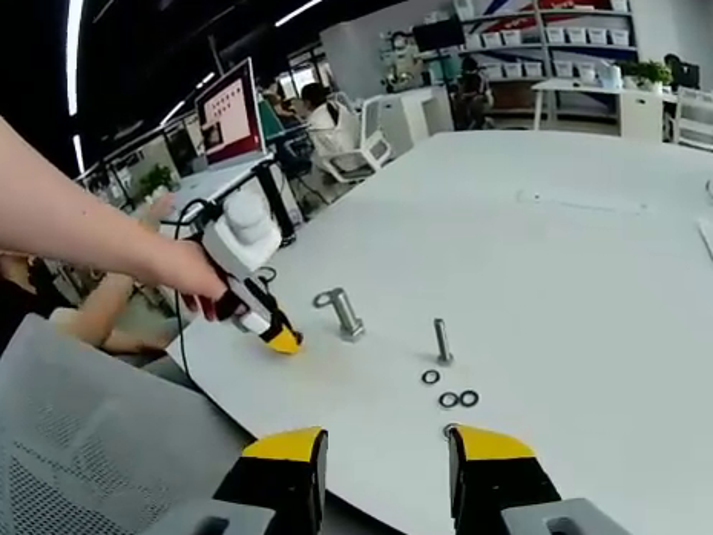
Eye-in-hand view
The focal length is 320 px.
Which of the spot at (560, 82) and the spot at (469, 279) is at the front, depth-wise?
The spot at (469, 279)

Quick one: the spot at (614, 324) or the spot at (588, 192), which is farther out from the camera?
The spot at (588, 192)

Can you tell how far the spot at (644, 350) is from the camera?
22.8 cm

